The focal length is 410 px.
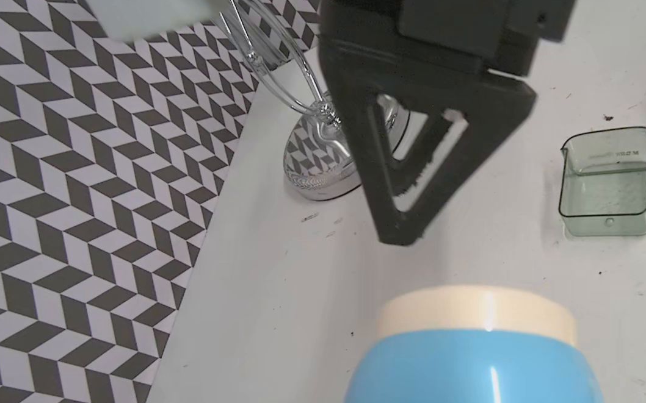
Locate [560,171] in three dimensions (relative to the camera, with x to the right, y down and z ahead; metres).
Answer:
(0.160, -0.020, 0.248)

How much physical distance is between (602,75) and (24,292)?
47.9 cm

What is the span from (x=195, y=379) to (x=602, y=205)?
361 millimetres

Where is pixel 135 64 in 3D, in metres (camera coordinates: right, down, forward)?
(-0.192, -0.138, 0.541)

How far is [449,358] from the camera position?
0.237 feet

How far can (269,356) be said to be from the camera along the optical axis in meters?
0.35

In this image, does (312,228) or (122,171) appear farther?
(122,171)

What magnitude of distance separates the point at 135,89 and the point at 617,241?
1.659ft

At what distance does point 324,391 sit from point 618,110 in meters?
0.28

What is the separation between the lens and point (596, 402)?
0.07 m

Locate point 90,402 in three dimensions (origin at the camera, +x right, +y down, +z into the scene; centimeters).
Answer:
(-18.4, 16.0, 40.9)

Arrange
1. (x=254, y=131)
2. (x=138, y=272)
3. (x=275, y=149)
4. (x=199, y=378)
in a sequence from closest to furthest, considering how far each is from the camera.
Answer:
(x=199, y=378)
(x=138, y=272)
(x=275, y=149)
(x=254, y=131)

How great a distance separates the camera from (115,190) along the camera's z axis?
483 millimetres

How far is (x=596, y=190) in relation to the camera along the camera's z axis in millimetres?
222

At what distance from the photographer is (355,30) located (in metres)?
0.12

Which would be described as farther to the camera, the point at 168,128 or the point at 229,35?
the point at 229,35

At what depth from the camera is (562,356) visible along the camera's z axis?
0.07 metres

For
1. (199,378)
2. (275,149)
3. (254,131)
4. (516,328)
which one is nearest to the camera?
(516,328)

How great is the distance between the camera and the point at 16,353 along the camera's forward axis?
0.39 meters

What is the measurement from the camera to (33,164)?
444 millimetres

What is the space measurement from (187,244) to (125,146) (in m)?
0.11

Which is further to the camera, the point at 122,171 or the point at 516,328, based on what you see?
the point at 122,171

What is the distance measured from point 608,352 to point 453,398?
6.66 inches
